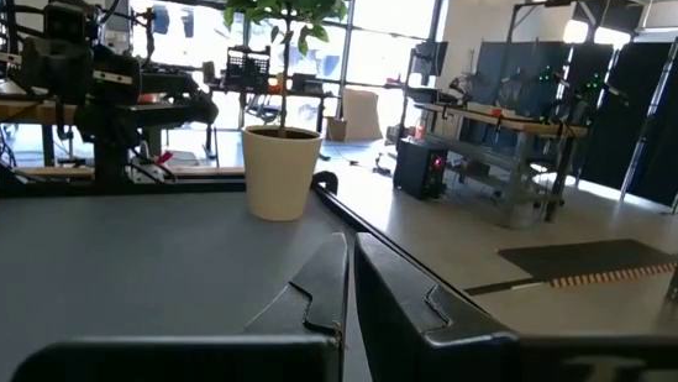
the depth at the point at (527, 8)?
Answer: approximately 170.5 in
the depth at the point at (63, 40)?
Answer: approximately 19.7 in
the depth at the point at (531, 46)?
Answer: approximately 149.9 in
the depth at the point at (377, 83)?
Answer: approximately 203.5 in
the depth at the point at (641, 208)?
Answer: approximately 163.3 in
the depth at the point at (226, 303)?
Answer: approximately 16.1 in
